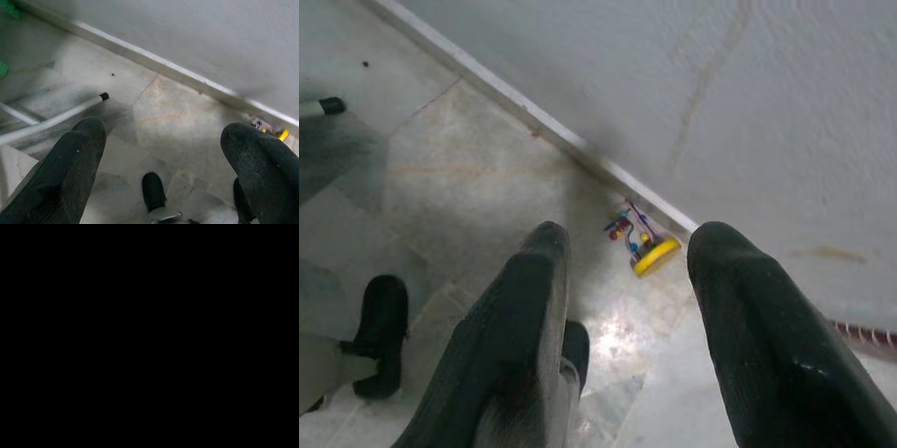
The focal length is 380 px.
**If I'm looking through this camera, how far away is point (732, 399)?
[A] 3.5 cm [B] 15.5 cm [C] 7.3 cm**
[C] 7.3 cm

**What depth would a depth sensor at the camera report for point (848, 131)?
[A] 15.7 cm [B] 22.1 cm**
[B] 22.1 cm

**Does the gap between the lens and the small yellow-based toy at (638, 240) exceed 130 cm?
[A] Yes [B] No**
[B] No

**Judging from the image, how far is the small yellow-based toy at (638, 240) from point (732, 399)?
[A] 57.4 cm [B] 26.8 cm**
[A] 57.4 cm

